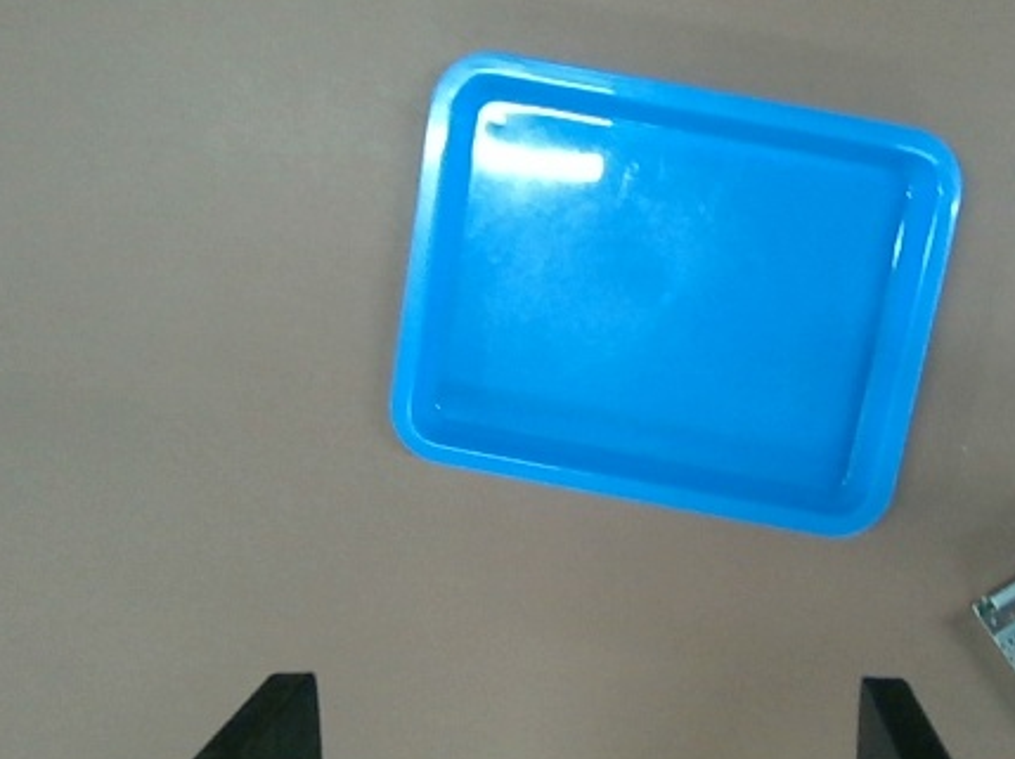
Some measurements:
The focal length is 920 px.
Is the blue tray at pixel (673,287)'s width bigger than 21cm? yes
I want to know how far the blue tray at pixel (673,287) is from the camera. (Unit: cm) Number only. 60.9
